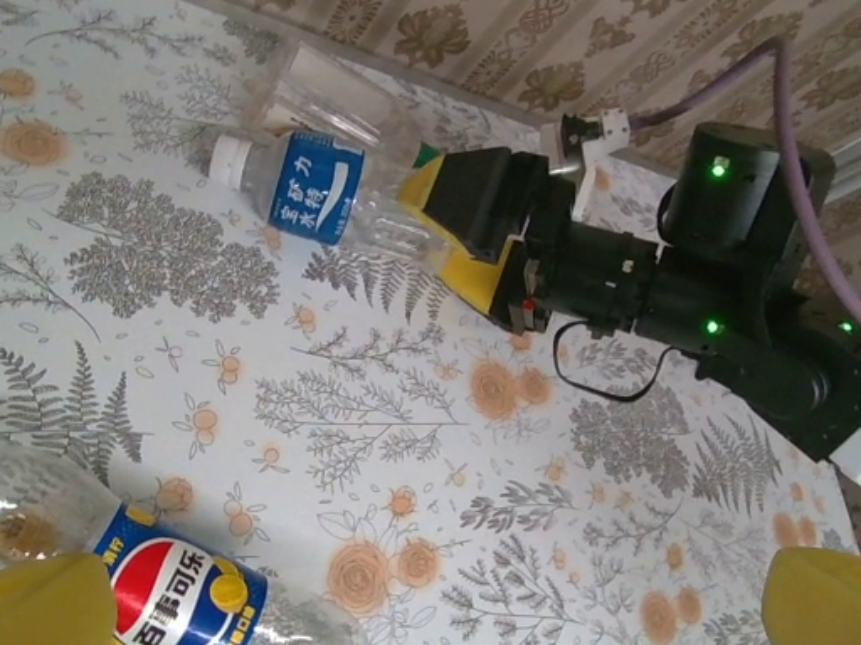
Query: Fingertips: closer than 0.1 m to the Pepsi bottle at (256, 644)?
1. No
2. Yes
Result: 1
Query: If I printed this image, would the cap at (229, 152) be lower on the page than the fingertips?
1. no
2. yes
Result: 1
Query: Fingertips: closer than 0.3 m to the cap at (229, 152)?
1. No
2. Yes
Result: 1
